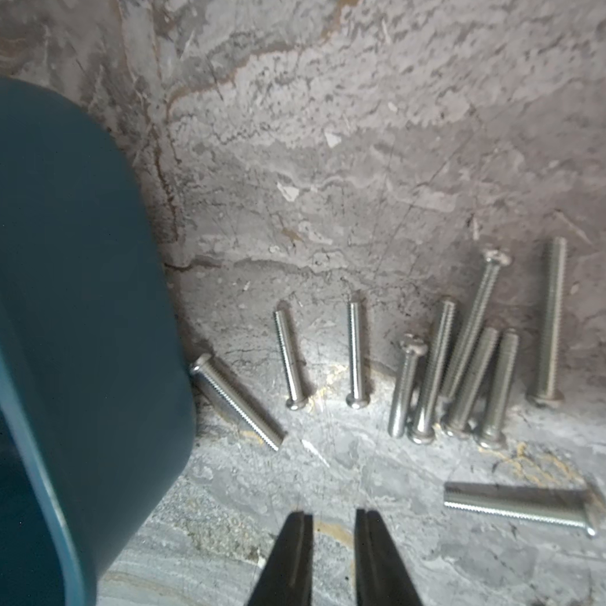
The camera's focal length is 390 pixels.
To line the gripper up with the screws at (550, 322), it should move 2.2in right and 1.5in up.
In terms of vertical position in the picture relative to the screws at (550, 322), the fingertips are further down.
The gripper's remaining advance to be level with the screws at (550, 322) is 1.1in.
